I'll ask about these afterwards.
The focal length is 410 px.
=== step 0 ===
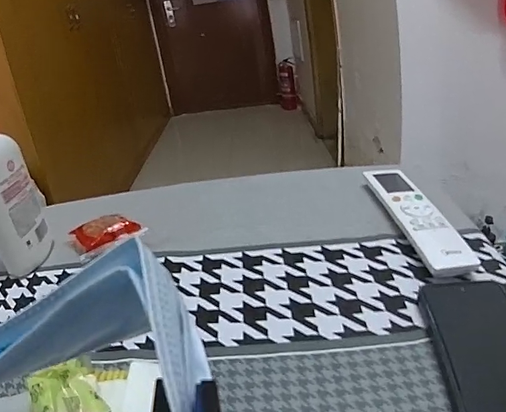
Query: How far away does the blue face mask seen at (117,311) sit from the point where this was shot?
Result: 4.8 inches from the camera.
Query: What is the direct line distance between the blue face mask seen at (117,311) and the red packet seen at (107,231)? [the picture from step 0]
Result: Roughly 11.0 inches in a straight line.
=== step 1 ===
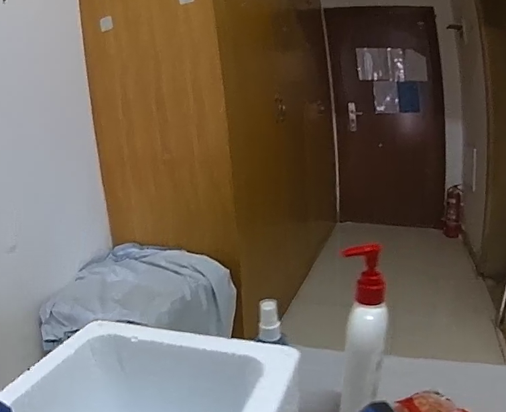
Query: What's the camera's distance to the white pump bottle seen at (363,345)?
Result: Approximately 13.8 inches.
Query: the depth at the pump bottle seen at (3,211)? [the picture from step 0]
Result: The camera is 13.6 inches from the pump bottle seen at (3,211).
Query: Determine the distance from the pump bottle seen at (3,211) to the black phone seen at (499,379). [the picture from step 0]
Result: Just about 17.0 inches.
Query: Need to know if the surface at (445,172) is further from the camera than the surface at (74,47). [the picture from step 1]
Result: Yes.
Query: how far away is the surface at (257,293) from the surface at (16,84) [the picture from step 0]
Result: Approximately 54.0 inches.
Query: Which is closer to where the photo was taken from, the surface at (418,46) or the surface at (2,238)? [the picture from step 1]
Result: Looks like the surface at (2,238).
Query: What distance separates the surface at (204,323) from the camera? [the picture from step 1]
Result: 54.4 inches.
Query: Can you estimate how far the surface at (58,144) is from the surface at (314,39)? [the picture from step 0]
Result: It's about 69.5 inches.
